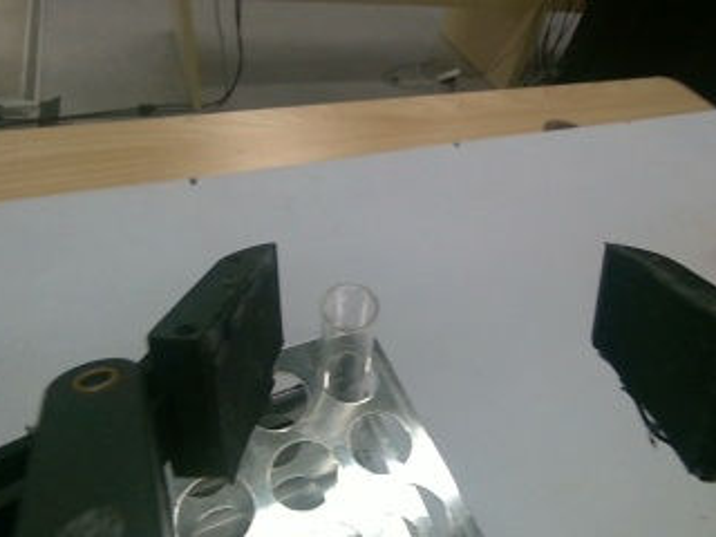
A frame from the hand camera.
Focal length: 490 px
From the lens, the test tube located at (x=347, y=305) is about 12.6 centimeters away.
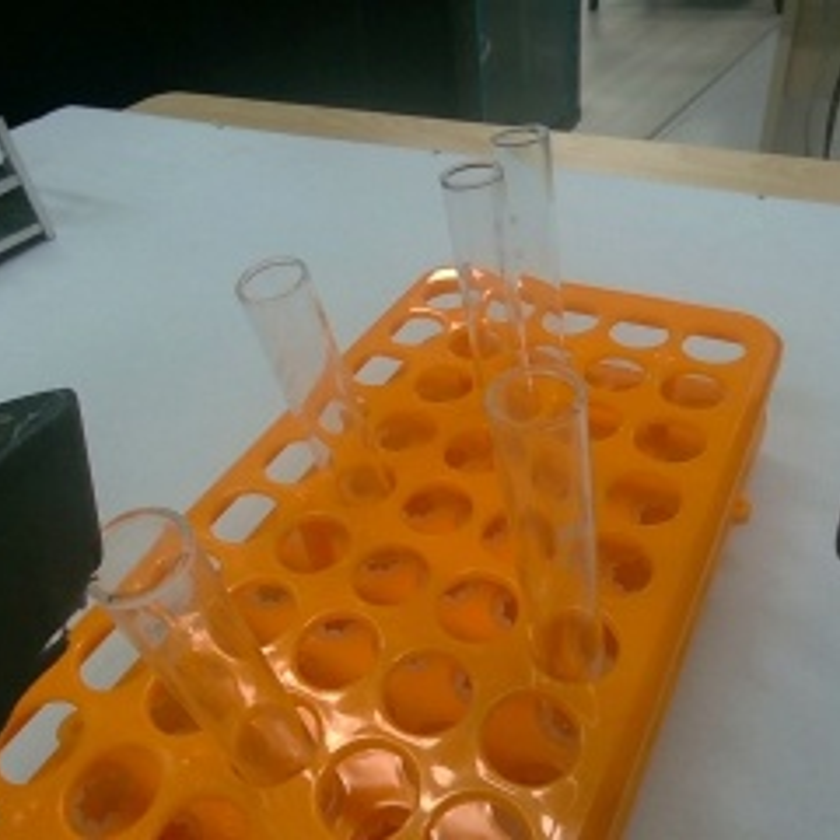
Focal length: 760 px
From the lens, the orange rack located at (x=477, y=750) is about 14.0 centimeters away.
